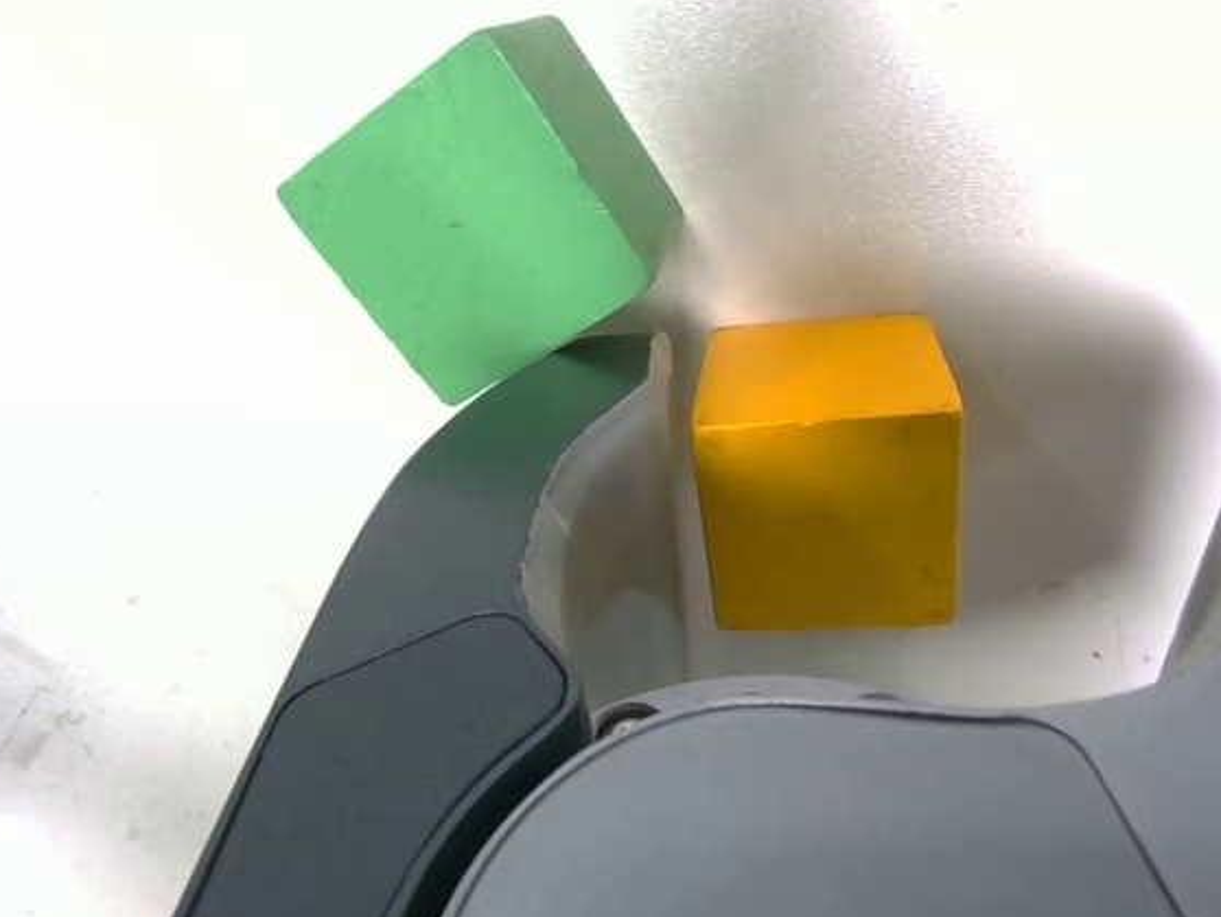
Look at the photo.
Input: dist the green cube near [480, 204] to the yellow cube near [828, 471]? I need it in cm. Roughly is fine. Number only.
Output: 6
Input: What's the grasp width for the green cube near [480, 204]? I need it in cm. Roughly is fine. Number only.
Output: 5
